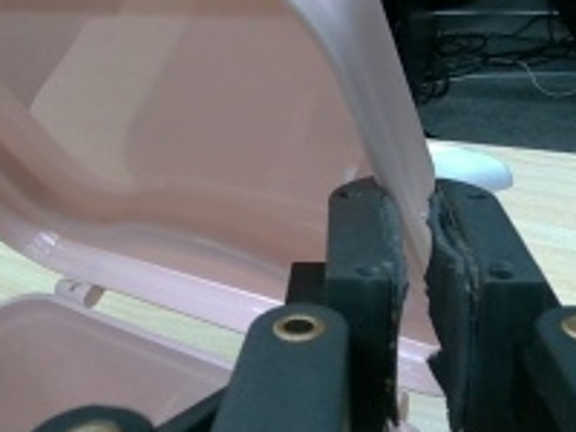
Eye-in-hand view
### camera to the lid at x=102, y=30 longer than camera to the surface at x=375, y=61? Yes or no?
yes

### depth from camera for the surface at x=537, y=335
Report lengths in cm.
I'd say 6.6 centimeters.

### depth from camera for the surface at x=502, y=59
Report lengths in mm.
The surface at x=502, y=59 sits about 2037 millimeters away.

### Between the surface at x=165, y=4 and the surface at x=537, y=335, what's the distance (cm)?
Best guess: 11.7 centimeters.

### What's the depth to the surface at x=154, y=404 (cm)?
Looks like 27.3 centimeters.

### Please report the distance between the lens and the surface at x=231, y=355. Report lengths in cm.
The surface at x=231, y=355 sits about 40.0 centimeters away.

